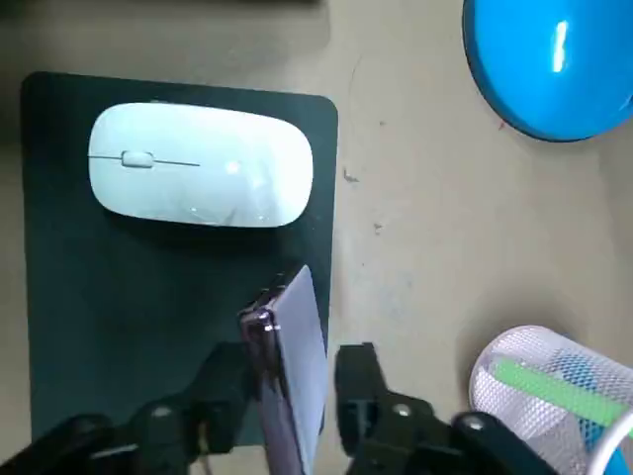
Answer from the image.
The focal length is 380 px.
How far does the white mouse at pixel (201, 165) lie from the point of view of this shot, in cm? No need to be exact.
19 centimetres
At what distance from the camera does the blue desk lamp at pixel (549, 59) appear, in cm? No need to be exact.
23 centimetres
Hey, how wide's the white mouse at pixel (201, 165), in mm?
57 millimetres
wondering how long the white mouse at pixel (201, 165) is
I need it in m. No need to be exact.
0.11 metres
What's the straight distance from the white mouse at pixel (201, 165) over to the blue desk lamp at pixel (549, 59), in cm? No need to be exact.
21 centimetres
